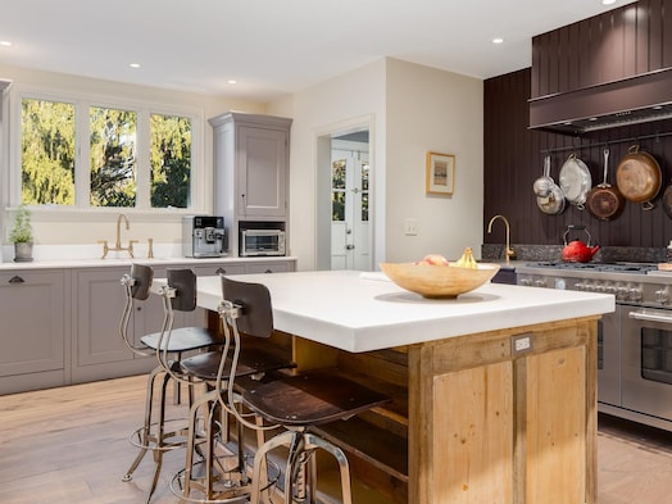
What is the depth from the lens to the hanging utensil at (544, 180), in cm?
439.1
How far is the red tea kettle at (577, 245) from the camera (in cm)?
393.2
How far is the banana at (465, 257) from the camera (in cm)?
189.2
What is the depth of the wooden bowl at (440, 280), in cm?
181.4
